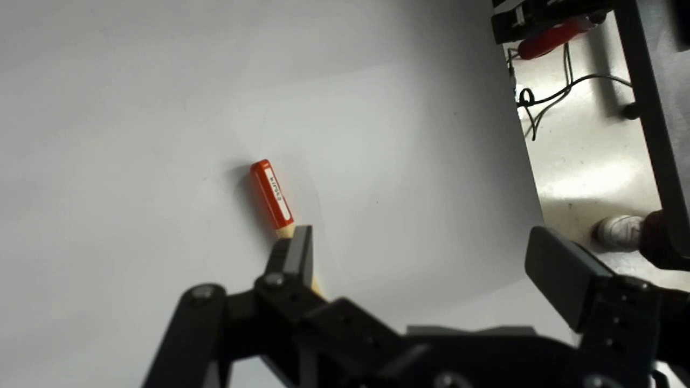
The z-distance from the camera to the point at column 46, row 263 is 25 cm.
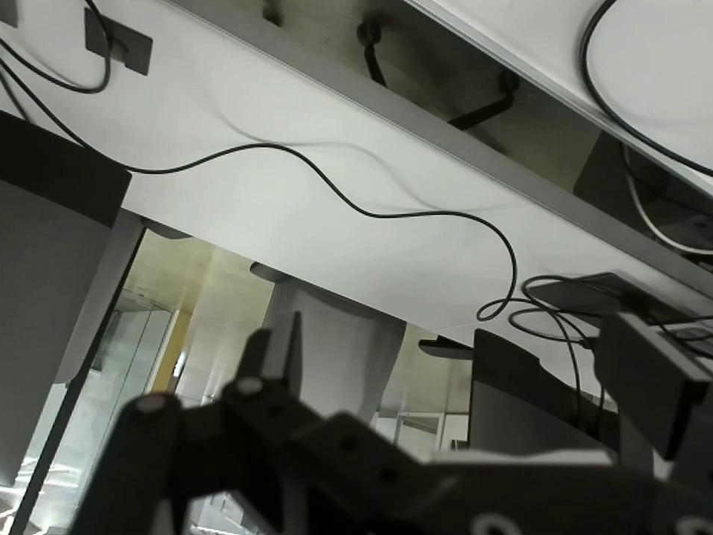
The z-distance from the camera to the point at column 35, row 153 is 59 cm.
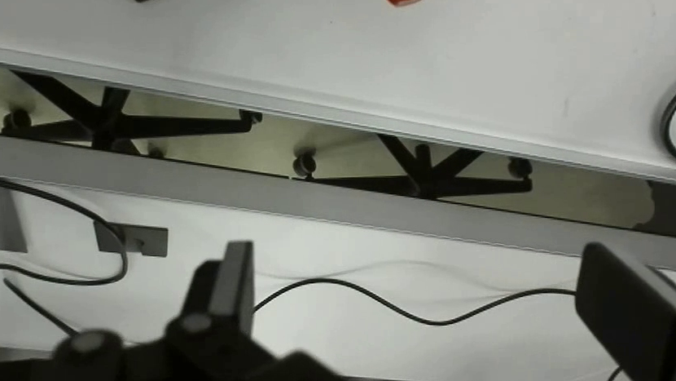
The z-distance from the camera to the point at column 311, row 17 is 36 cm.
